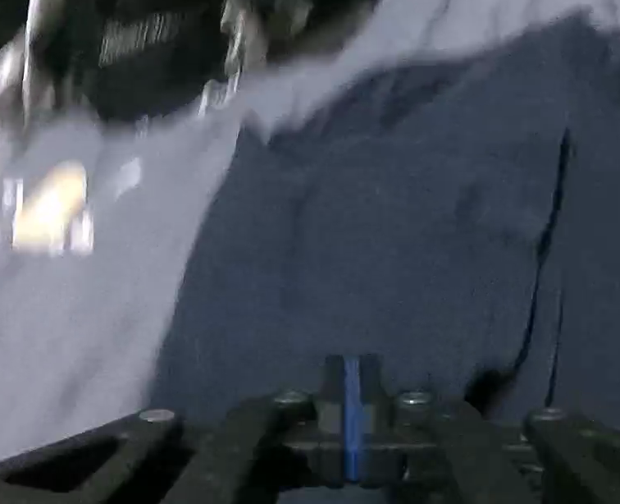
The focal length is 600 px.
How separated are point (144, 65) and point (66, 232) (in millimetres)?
125

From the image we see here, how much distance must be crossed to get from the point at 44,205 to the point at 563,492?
0.386 m

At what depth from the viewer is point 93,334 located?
0.281m

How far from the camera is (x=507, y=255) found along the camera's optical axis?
0.204 metres

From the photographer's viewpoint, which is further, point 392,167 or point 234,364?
point 392,167

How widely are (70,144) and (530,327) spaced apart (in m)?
0.366

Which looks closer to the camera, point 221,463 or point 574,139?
point 221,463

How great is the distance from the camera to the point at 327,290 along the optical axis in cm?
22.0

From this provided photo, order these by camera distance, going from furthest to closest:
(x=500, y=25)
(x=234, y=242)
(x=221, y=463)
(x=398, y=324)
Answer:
1. (x=500, y=25)
2. (x=234, y=242)
3. (x=398, y=324)
4. (x=221, y=463)

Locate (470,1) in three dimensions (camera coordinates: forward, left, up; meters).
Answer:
(0.334, -0.094, 0.149)

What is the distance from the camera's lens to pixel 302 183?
25.7cm

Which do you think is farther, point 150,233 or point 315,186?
point 150,233

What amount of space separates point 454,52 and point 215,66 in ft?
0.516

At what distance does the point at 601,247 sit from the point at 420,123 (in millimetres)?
99

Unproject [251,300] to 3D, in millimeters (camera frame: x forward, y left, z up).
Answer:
(225, 22, -18)

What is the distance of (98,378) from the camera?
26.1 centimetres

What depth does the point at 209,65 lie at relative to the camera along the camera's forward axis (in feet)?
1.248

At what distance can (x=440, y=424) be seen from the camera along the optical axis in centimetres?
8.8

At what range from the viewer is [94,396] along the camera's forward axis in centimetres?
25.5

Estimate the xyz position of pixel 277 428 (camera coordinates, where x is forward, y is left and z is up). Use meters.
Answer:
(0.091, 0.005, -0.027)

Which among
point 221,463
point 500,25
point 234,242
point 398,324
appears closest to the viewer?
point 221,463

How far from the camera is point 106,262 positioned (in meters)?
0.313

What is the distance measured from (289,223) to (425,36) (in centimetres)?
15.5
